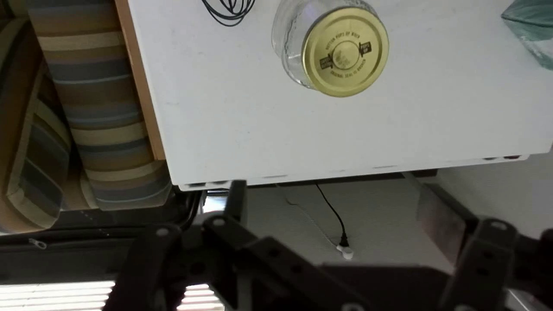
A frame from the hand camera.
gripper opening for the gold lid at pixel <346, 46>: 6.7 centimetres.
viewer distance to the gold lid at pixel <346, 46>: 24.0 centimetres.
